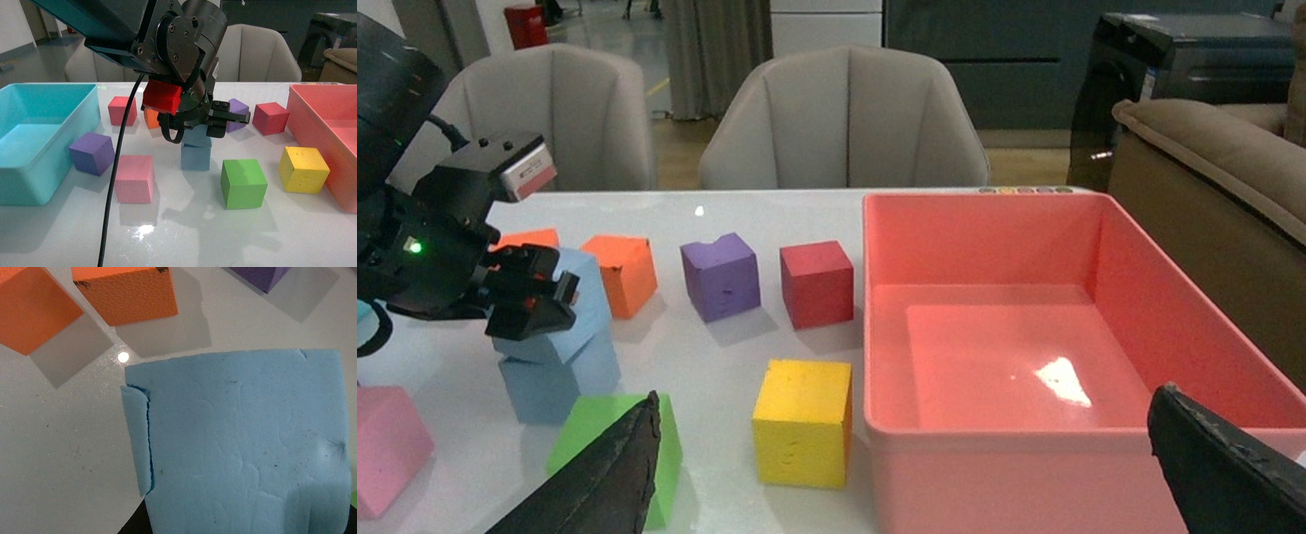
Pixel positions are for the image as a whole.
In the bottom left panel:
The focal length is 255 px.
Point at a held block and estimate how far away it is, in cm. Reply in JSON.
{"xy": [244, 453], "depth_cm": 6.2}
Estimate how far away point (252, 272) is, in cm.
21.2
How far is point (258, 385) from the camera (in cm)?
6.4
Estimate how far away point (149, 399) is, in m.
0.065
